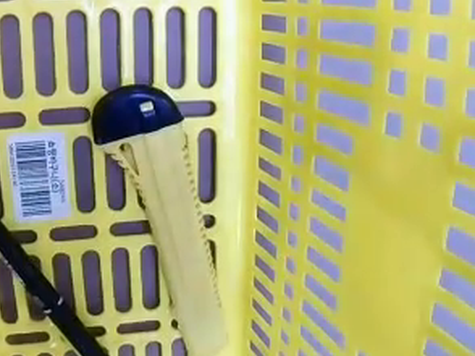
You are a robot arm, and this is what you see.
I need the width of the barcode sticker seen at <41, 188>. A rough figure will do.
24 mm.
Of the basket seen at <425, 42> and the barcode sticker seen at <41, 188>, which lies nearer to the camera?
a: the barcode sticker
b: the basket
b: the basket
